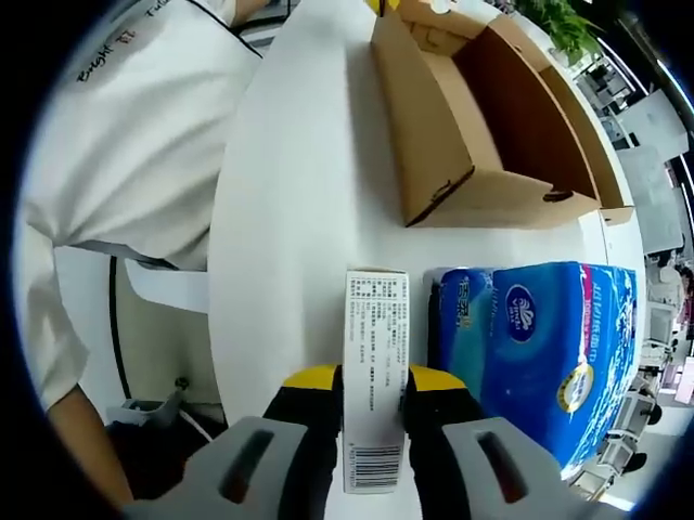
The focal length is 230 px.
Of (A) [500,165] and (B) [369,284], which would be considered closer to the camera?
(B) [369,284]

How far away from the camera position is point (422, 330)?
0.16 m

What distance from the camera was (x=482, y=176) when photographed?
0.09 meters

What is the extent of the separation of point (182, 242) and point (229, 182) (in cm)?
12.0

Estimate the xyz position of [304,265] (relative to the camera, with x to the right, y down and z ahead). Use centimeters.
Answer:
(-4.2, 0.2, 15.5)

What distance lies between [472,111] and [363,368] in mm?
286

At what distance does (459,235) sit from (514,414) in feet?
0.47

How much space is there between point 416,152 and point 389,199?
4.6cm

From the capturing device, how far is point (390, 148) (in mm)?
179

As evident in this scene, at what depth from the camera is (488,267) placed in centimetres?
18.0

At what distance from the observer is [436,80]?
0.09 metres

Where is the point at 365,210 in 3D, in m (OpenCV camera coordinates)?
(0.001, -0.040, 0.167)

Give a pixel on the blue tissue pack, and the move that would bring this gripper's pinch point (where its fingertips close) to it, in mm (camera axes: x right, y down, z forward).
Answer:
(531, 347), offset (52, -23, -62)

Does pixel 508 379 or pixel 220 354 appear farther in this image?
pixel 220 354

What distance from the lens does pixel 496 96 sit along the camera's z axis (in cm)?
19.3

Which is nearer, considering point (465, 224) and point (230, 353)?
point (230, 353)

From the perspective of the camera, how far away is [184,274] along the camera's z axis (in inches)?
8.43

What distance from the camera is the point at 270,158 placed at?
160 mm
